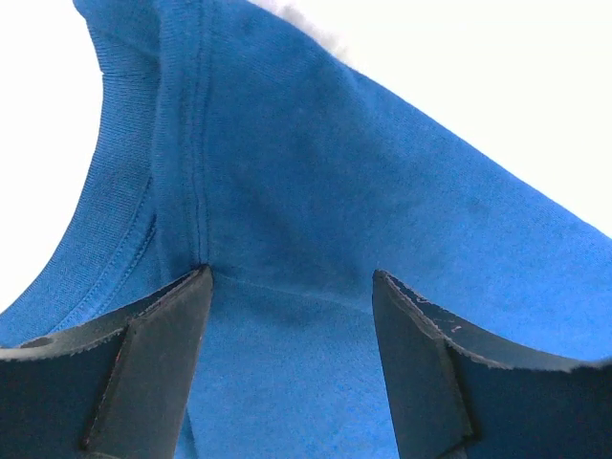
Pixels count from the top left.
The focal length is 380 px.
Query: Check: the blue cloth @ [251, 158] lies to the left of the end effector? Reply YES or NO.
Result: YES
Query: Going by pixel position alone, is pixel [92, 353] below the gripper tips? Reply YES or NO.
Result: YES
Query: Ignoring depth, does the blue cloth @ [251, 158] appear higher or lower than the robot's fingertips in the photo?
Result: higher
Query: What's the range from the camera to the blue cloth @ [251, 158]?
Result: 13.3 centimeters
